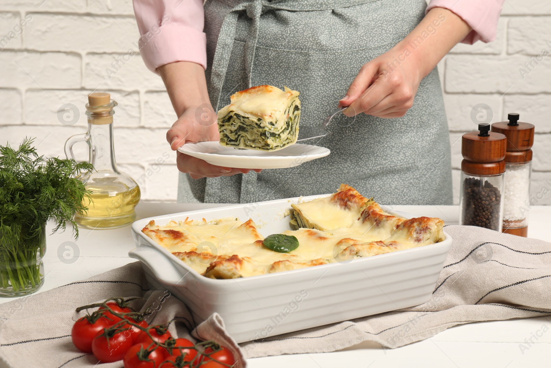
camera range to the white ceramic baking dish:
85.0 cm.
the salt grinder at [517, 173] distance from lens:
110.3 cm.
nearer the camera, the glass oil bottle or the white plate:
The white plate.
